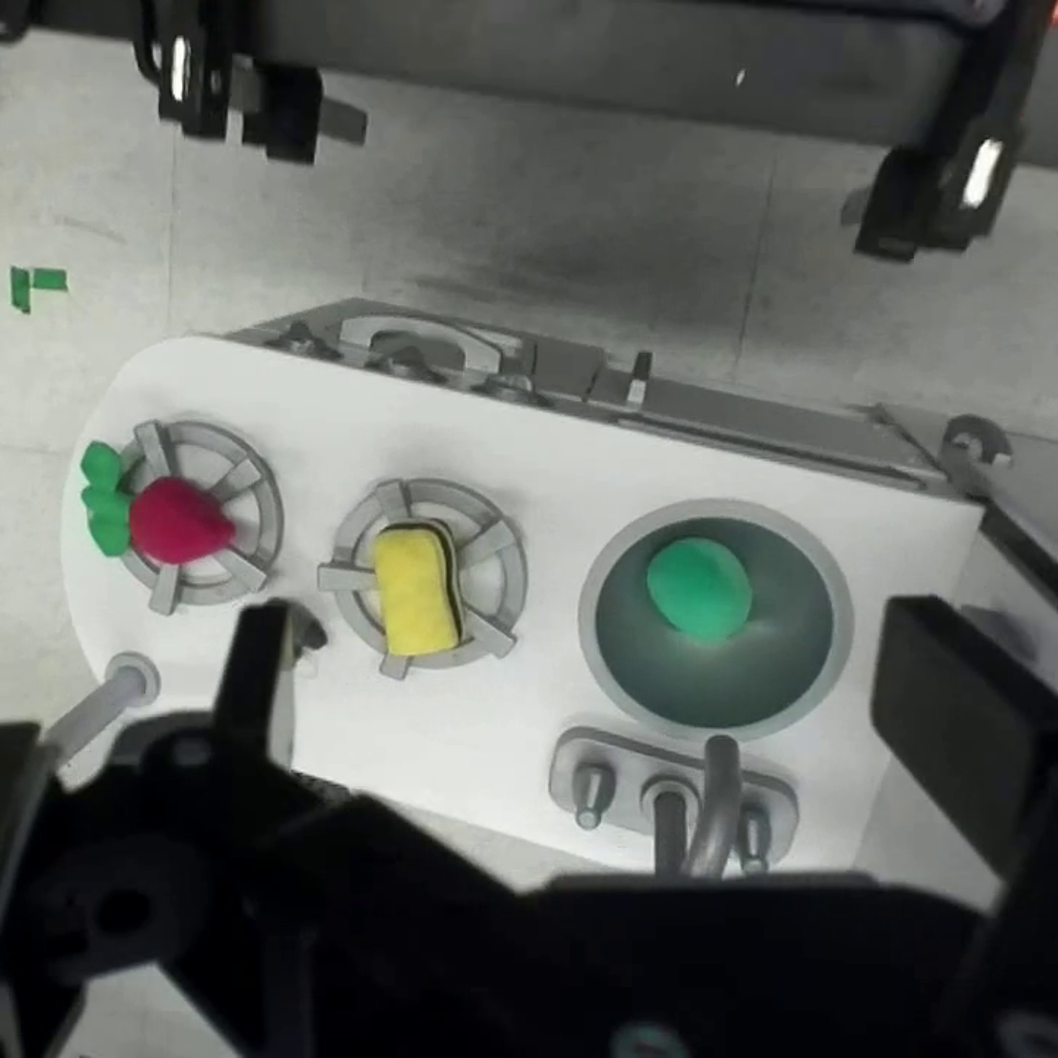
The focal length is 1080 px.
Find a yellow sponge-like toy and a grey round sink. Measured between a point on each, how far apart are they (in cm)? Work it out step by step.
Yellow sponge-like toy: at (415, 592), depth ≈ 65.9 cm
Grey round sink: at (779, 656), depth ≈ 66.9 cm
Gap in the image plane ≈ 23.0 cm
Depth gap = 66.9 − 65.9 = 1.0 cm
Total distance = √(gap in the image plane² + depth gap²) = √(23.0² + 1.0²) = 23.0 cm
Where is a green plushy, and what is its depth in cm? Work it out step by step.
Pixel: (698, 588)
Edges: (661, 549), (741, 629)
Span in the image = √((741 − 661)² + (629 − 549)²) = 113 px
Physical span ≈ 6.9 cm
Depth = focal length × physical span / span in the image = 1080 × 6.9 / 113 = 65.9 cm
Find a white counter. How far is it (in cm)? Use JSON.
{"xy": [542, 487], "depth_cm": 68.1}
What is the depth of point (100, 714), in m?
0.779
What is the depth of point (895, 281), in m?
0.996
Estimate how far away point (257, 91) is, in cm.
44.0
